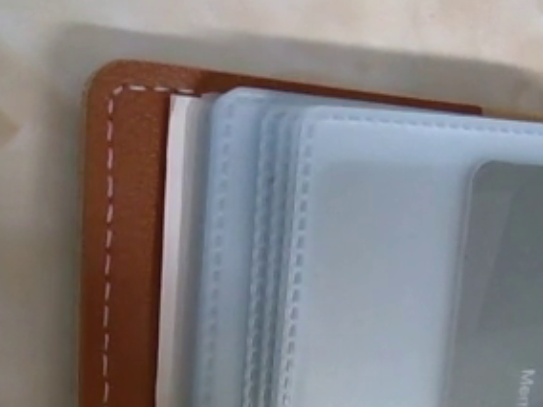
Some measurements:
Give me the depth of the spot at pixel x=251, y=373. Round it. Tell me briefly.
Its depth is about 9 cm.
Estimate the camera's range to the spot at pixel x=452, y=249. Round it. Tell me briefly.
Roughly 10 cm from the viewpoint.
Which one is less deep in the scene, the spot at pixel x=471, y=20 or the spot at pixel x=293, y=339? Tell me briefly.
The spot at pixel x=293, y=339 is nearer.
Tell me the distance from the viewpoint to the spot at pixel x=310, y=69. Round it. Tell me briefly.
11 cm.
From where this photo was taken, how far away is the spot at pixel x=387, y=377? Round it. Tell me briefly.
It's roughly 9 cm from the lens.
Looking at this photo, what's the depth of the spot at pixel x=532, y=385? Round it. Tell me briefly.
It's about 11 cm away.
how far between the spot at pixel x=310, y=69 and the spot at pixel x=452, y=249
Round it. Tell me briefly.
They're about 3 cm apart.
